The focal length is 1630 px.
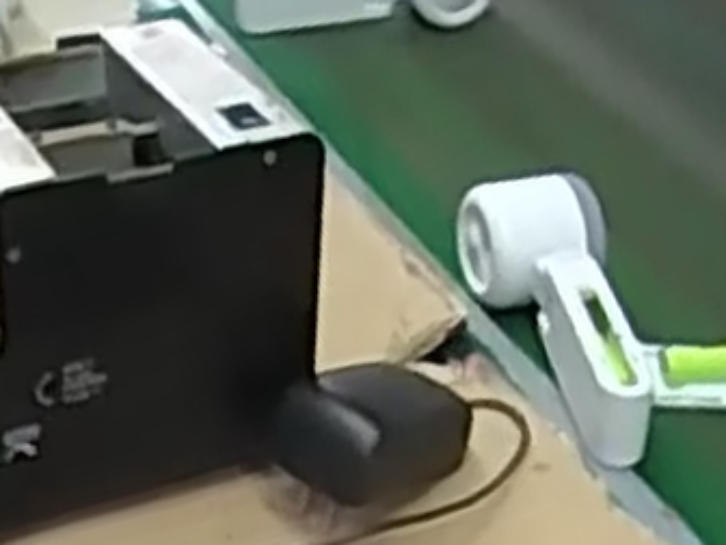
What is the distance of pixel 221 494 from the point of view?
0.678m

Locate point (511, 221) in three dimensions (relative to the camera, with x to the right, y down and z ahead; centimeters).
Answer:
(7.4, -2.6, 82.0)

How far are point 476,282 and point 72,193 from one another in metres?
0.297

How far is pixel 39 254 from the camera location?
1.935 ft

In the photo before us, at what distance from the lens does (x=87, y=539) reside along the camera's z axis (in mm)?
653

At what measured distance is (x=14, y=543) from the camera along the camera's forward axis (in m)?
0.641

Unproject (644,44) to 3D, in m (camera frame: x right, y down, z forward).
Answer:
(0.237, -0.192, 1.367)

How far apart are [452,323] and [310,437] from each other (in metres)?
0.138

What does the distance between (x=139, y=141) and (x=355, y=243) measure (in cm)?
20.2

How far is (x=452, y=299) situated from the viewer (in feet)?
2.625

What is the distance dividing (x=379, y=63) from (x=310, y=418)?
55.1 cm

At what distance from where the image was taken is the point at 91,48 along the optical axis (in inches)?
27.70

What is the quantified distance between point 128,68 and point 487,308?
229 mm

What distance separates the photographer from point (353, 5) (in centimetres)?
118.5

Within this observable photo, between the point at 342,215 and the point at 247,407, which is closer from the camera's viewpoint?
the point at 247,407

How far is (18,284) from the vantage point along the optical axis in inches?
23.16

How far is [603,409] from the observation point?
688mm

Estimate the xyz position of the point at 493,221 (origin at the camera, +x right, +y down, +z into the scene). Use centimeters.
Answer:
(6.6, -2.6, 82.5)

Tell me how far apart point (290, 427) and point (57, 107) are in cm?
17.6
